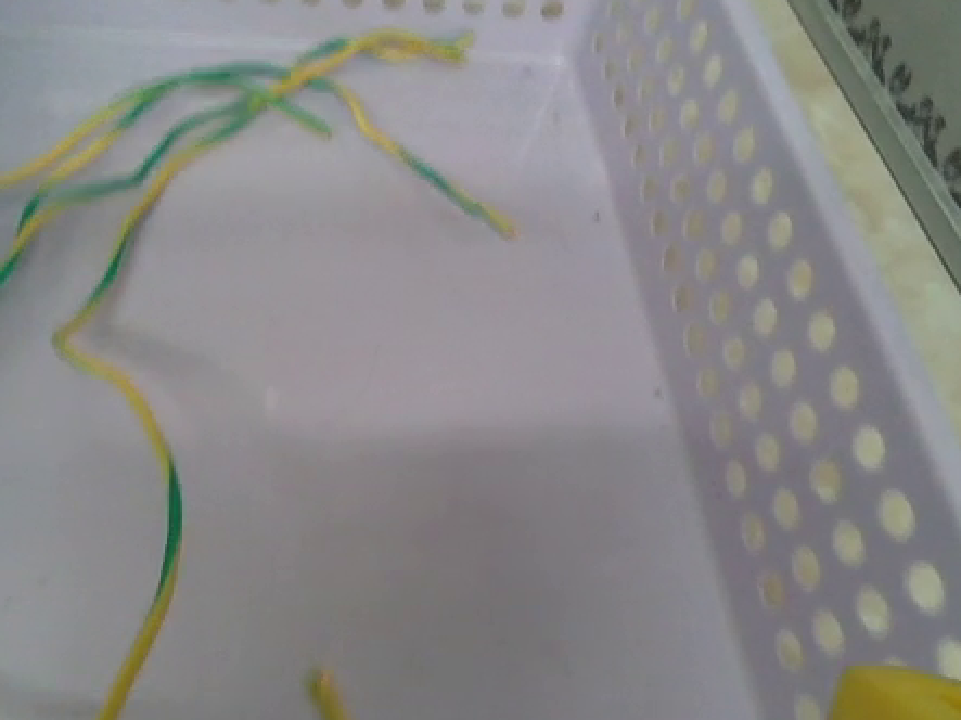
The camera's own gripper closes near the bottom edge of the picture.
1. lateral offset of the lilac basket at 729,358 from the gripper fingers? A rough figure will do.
right: 86 millimetres
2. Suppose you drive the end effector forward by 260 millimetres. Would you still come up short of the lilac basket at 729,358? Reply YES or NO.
NO
